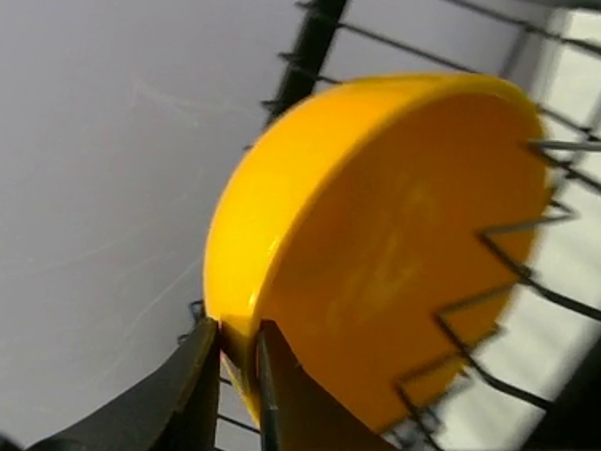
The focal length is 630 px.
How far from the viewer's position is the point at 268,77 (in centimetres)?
35.2

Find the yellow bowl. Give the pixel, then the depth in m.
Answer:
(378, 236), 0.198 m

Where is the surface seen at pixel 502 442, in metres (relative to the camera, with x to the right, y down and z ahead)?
(0.111, 0.119, 0.343)

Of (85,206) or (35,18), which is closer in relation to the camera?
(35,18)

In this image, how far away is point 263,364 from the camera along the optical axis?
0.115 metres

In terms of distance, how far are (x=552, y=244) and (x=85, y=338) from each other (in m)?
0.259

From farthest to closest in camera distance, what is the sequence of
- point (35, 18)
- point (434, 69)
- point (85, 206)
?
point (434, 69) > point (85, 206) > point (35, 18)

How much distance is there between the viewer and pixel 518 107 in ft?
0.533

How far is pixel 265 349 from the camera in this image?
0.120m

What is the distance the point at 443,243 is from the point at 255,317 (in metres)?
0.088

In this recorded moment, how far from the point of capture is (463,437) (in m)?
0.369

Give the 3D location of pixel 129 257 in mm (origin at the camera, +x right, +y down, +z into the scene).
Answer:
(-94, 18, 339)

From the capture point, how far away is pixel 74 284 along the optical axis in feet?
1.079

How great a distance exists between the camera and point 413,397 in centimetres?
19.6

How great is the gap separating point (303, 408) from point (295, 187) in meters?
0.056

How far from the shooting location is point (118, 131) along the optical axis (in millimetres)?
324

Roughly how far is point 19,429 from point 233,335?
256 mm

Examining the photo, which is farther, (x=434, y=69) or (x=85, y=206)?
(x=434, y=69)
